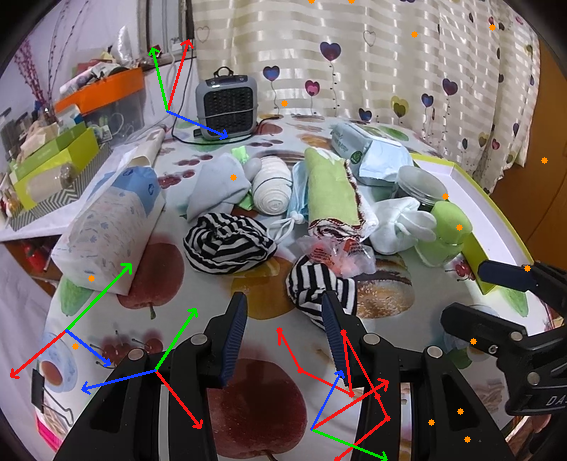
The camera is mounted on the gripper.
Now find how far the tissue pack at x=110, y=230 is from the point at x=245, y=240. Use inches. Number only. 5.0
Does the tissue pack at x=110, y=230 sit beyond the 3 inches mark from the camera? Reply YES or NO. YES.
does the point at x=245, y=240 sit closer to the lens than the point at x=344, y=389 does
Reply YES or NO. NO.
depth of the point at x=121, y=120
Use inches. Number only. 16.8
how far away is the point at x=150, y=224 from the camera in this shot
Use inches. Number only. 8.6
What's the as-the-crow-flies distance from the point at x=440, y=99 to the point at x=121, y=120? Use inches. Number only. 40.9
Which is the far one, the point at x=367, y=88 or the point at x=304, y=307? point at x=367, y=88
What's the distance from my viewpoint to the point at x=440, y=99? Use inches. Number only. 19.6
